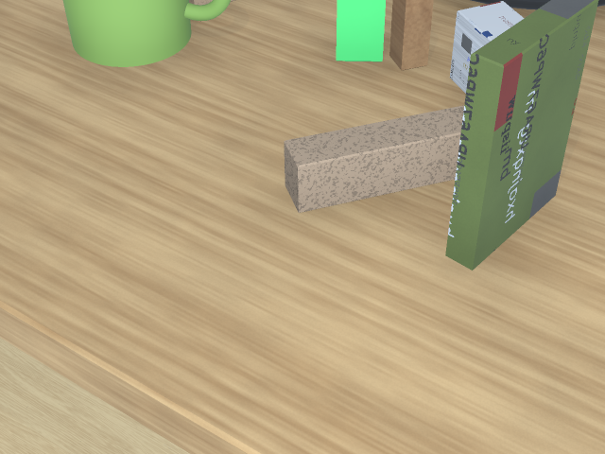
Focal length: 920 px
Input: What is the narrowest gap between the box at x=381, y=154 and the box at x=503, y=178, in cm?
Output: 2.0
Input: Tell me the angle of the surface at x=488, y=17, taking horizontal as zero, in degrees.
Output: 0
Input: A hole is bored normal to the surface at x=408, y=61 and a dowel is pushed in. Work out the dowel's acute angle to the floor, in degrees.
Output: 0
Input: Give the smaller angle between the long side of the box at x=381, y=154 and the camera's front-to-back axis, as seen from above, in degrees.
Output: 73
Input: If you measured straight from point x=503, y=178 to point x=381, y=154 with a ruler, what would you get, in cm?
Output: 7.1
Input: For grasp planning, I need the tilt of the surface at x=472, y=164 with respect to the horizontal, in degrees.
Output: 90
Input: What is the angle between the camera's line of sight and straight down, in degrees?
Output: 49
